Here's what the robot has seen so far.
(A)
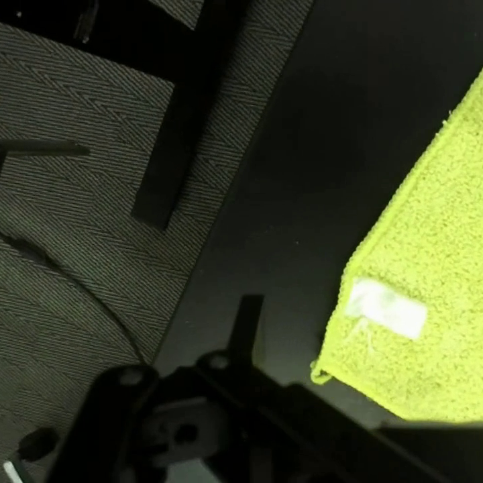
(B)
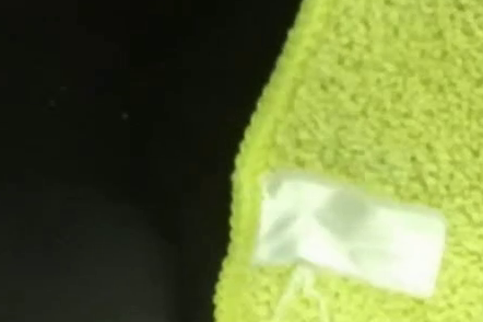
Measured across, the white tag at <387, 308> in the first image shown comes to 0.019 metres.
